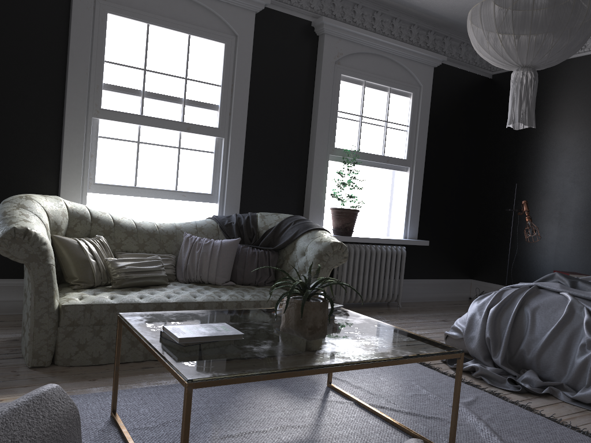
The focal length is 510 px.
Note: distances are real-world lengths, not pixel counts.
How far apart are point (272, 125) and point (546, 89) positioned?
4.01m

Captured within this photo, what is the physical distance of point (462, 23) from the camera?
6970 mm

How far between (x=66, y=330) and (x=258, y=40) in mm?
3861

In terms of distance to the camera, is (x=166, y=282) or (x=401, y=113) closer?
(x=166, y=282)

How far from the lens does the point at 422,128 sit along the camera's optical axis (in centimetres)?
707

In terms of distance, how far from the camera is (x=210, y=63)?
547 cm

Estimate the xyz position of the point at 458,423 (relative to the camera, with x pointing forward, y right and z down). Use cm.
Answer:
(305, 97, 114)

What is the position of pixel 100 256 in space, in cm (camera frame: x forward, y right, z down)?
(413, -158, 20)

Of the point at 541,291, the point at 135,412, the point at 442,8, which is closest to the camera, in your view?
the point at 135,412

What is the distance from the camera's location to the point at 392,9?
6660 mm

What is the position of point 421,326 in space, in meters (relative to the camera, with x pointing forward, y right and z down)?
(5.78, 1.42, 1.07)

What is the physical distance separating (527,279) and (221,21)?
5322 millimetres

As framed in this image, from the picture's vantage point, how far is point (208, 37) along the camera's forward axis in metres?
5.41

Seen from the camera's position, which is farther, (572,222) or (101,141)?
(572,222)

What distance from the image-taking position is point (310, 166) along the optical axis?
6240 mm

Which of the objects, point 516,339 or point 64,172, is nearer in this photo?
point 516,339

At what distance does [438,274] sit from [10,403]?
23.8ft

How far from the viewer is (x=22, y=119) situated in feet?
15.3

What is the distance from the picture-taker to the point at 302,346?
93.3 inches

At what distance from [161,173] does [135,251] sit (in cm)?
110

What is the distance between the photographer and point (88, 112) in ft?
16.0

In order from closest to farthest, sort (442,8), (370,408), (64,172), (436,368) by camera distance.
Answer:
(370,408) → (436,368) → (64,172) → (442,8)

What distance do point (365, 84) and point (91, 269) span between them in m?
4.18
